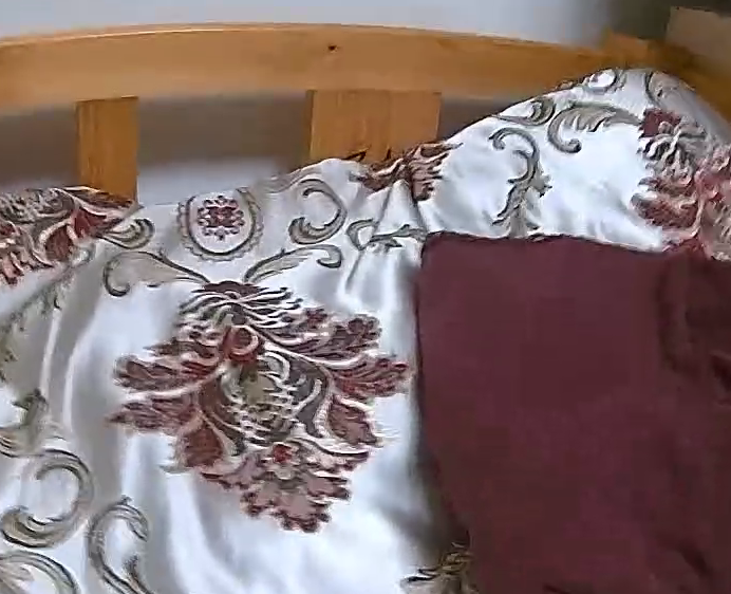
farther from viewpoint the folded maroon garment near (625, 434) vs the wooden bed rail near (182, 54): the wooden bed rail
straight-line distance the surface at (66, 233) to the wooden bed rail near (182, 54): 6.5 inches
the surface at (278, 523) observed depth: 14.6 inches
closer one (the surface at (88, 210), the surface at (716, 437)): the surface at (716, 437)
